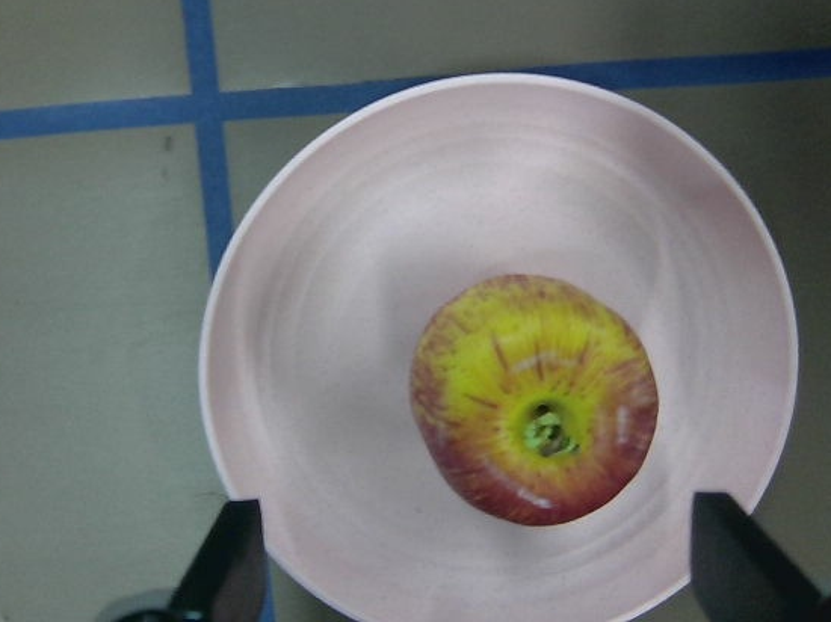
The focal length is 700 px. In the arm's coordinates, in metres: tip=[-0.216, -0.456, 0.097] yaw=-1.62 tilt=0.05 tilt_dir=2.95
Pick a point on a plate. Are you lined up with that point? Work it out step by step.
Plate: pixel (464, 180)
Spot straight below the gripper: (463, 461)
Offset right in the image ≈ 0.003 m
Offset up in the image ≈ 0.072 m
Image right, in the arm's axes = (cos(yaw), sin(yaw)) = (cos(-1.62), sin(-1.62)) = (-0.049, -0.999)
Image up, in the arm's axes = (-sin(yaw), cos(yaw)) = (0.999, -0.049)
Move = offset right · image right + offset up · image up = 0.003 · (-0.049, -0.999) + 0.072 · (0.999, -0.049) = (0.072, -0.007) m
New position = tip + move = (-0.216, -0.456) + (0.072, -0.007) = (-0.144, -0.463) m
Distance to move = √(0.072² + (-0.007)²) = 0.072 m
Lined up (within 0.02 m)? 0.072 ≥ 0.02, so no
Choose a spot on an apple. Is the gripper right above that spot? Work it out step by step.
Apple: pixel (535, 391)
Spot straight below the gripper: (463, 461)
Offset right in the image ≈ 0.019 m
Offset up in the image ≈ 0.018 m
Image right, in the arm's axes = (cos(yaw), sin(yaw)) = (cos(-1.62), sin(-1.62)) = (-0.049, -0.999)
Image up, in the arm's axes = (-sin(yaw), cos(yaw)) = (0.999, -0.049)
Move = offset right · image right + offset up · image up = 0.019 · (-0.049, -0.999) + 0.018 · (0.999, -0.049) = (0.017, -0.020) m
New position = tip + move = (-0.216, -0.456) + (0.017, -0.020) = (-0.199, -0.476) m
Distance to move = √(0.017² + (-0.020)²) = 0.026 m
Lined up (within 0.02 m)? 0.026 ≥ 0.02, so no
